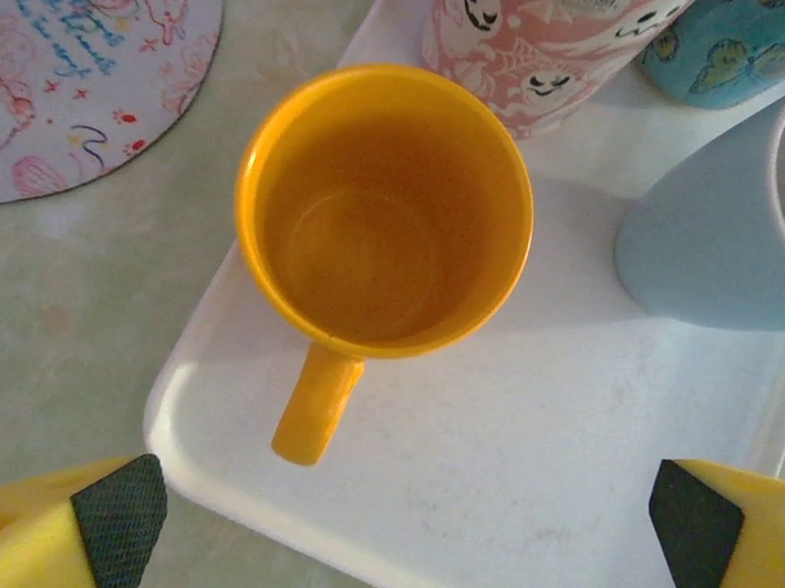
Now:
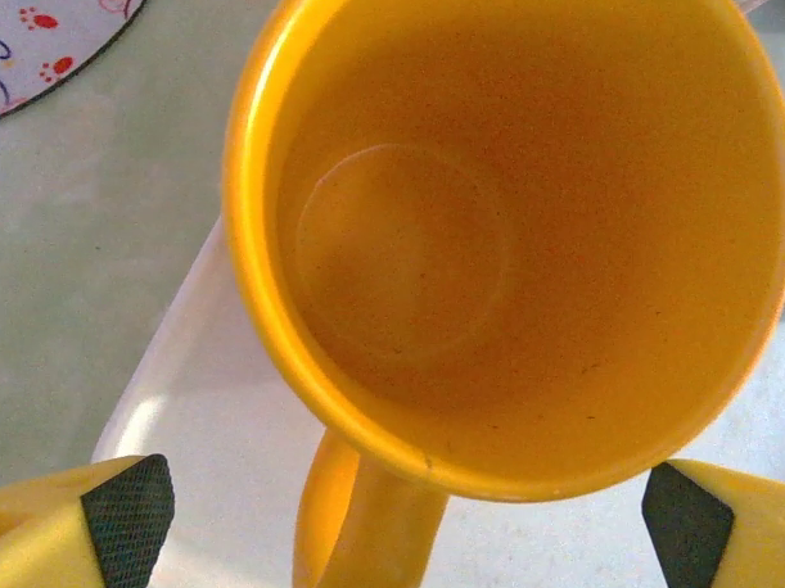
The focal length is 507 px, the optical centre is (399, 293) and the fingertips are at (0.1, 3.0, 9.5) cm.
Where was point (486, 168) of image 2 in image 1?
[413, 202]
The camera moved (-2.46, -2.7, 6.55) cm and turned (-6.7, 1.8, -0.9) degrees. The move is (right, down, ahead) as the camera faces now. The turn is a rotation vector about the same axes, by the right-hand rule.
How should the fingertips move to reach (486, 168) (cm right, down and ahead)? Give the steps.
Same point in image 1: (413, 202)
Lens distortion: small
Corrected for the turn = (413, 202) rotated by (6.7, -1.8, 0.9) degrees = (399, 139)
Disparity in x = 399 − 486 = -87 px
Pixels from centre = 399 − 399 = 0 px
Depth = (focal length × move right − pixels from centre × move ahead) / disparity = (507 × (-2.46) − 0 × 6.55) / (-87) = (-1247.22 − 0) / (-87) = -1247.22 / (-87) = 14.3 cm
Right of the camera = (x − centre x) × depth / focal length = (486 − 399) × 14.3 / 507 = 2.5 cm
Down from the camera = (y − centre y) × depth / focal length = (168 − 293) × 14.3 / 507 = -3.5 cm
Offset = (right, down, depth) − fingertips = (2.5, -3.5, 14.3) − (0.1, 3.0, 9.5) = (2.4, -6.5, 4.8) cm
Between the fingers? no
